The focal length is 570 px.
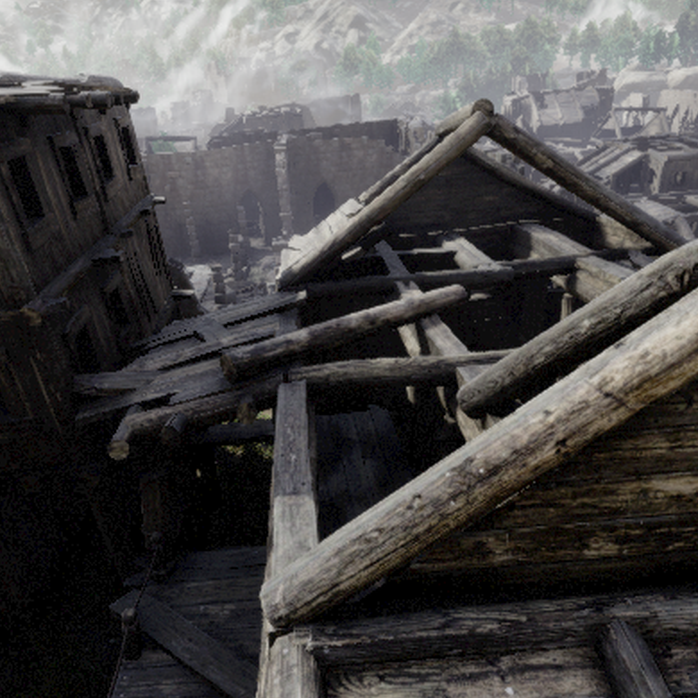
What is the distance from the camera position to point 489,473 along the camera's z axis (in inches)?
140

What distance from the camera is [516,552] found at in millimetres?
3977

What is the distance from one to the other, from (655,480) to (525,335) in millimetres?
12888

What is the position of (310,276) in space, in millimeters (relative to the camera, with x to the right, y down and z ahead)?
(-869, -1481, 12412)

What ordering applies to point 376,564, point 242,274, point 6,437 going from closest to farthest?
point 376,564
point 6,437
point 242,274

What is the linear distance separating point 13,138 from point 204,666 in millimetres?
8143

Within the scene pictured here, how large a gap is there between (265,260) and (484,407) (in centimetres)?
3003

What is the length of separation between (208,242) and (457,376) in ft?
122

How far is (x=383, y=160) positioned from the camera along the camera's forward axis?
41.3 meters

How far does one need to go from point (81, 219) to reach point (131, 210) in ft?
11.5

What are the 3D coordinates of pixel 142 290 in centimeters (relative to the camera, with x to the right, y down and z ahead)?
(-505, -136, 1378)

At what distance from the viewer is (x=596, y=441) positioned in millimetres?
3526

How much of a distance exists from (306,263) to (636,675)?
32.6 ft

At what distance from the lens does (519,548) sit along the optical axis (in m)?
3.97

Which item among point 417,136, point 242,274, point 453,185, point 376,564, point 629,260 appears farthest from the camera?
point 417,136

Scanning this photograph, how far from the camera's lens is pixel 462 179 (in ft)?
55.3

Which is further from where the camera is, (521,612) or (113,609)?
(113,609)

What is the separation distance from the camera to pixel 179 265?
2310 centimetres

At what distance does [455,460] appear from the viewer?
372 centimetres

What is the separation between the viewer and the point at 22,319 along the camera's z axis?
7985 mm

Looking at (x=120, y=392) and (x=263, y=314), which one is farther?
(x=263, y=314)

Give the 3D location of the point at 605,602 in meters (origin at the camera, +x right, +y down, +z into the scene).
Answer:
(1.78, 1.78, 3.96)
